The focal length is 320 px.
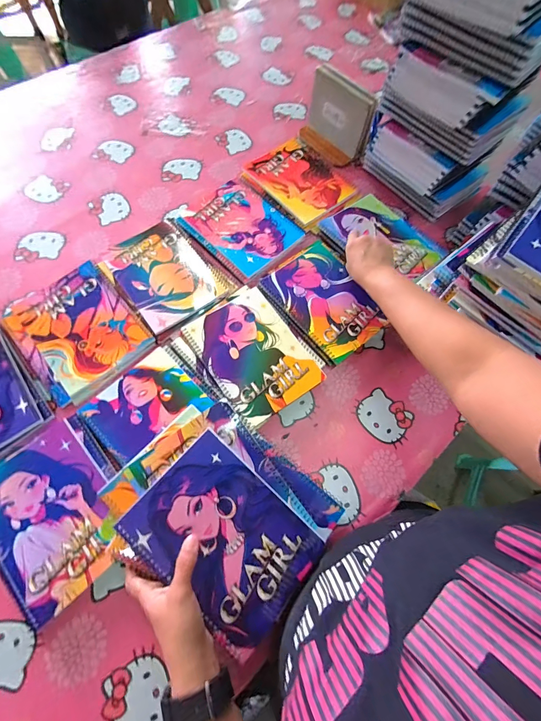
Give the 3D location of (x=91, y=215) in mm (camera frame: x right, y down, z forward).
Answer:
(-350, -283, 625)

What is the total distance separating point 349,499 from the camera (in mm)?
453

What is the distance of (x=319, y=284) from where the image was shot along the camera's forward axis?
0.567 meters

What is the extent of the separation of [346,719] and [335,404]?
35.1 centimetres

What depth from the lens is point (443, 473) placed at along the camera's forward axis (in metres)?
1.270

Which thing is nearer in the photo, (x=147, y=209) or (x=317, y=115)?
(x=147, y=209)

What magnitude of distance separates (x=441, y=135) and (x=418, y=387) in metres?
0.432

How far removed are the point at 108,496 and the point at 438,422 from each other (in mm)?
475

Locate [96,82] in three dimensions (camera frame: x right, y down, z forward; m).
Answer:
(-0.436, -0.699, 0.804)

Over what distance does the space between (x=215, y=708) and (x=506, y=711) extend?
25.5cm

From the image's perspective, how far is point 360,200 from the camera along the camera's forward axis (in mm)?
647

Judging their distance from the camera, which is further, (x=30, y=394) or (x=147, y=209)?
(x=147, y=209)

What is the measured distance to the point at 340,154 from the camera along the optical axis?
0.708 meters

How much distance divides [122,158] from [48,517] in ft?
2.286

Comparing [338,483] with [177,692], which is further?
[338,483]

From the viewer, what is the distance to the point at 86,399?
0.471m

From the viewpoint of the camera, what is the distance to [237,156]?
2.296 ft

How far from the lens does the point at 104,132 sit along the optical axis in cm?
72.1

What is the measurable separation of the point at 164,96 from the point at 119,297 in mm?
593

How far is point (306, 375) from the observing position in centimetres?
49.9

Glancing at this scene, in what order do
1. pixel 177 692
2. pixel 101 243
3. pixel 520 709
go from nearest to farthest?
pixel 520 709, pixel 177 692, pixel 101 243

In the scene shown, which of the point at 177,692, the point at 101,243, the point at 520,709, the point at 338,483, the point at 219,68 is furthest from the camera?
the point at 219,68

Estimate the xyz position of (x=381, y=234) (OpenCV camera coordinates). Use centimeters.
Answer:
(21.3, -24.2, 61.6)
